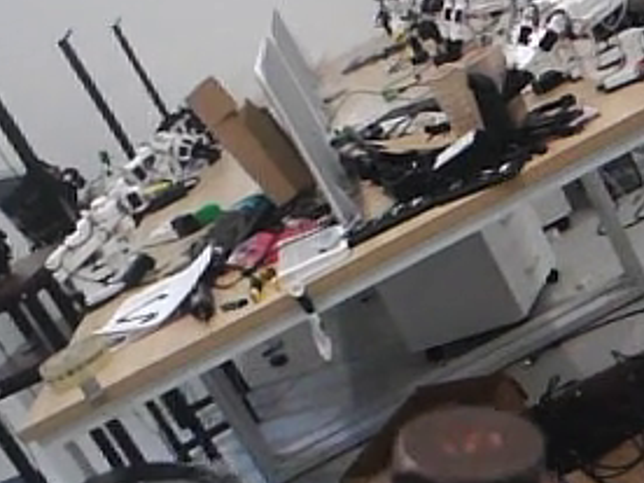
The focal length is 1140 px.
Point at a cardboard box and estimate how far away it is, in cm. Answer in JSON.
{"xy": [248, 131], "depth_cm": 219.1}
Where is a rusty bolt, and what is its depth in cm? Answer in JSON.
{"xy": [470, 465], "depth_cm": 10.1}
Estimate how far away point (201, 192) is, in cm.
303.2
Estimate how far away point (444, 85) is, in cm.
207.0
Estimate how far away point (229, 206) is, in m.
2.519
